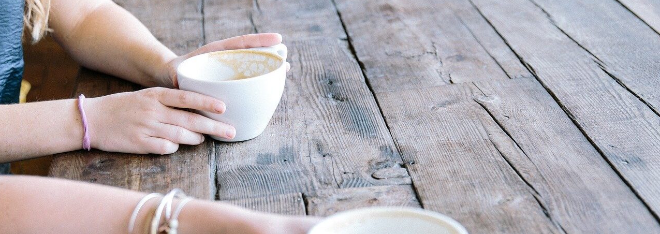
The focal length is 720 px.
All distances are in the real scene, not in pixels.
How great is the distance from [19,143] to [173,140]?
0.18 m

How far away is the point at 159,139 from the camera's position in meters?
0.80

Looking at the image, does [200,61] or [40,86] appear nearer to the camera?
[200,61]

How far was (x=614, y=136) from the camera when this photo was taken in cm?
79

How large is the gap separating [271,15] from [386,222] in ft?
2.62

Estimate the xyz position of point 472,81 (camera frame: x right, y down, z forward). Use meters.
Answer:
(0.19, -0.05, 0.96)

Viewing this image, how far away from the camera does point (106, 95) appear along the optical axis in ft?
3.02

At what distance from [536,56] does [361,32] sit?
0.28 metres

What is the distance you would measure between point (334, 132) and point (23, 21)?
592 mm

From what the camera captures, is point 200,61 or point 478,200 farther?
point 200,61

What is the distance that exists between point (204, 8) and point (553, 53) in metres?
0.64

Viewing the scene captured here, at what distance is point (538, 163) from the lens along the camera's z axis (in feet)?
2.44

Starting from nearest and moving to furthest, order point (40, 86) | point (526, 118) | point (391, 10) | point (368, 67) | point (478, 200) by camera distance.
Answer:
point (478, 200), point (526, 118), point (368, 67), point (391, 10), point (40, 86)

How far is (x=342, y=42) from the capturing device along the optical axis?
1139 mm

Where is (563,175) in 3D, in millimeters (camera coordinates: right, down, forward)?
(231, 58, 716)

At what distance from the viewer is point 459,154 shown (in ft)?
2.53

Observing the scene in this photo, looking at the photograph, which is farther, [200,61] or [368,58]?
[368,58]

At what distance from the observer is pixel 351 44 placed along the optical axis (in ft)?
3.71

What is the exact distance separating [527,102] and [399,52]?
0.25 metres

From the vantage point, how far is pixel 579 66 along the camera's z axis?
99cm

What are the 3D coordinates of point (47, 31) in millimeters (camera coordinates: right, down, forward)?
(-469, -141, 1178)

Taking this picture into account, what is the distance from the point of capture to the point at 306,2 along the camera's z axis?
134 centimetres

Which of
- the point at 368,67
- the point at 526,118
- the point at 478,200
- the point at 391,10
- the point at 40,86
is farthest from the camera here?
the point at 40,86
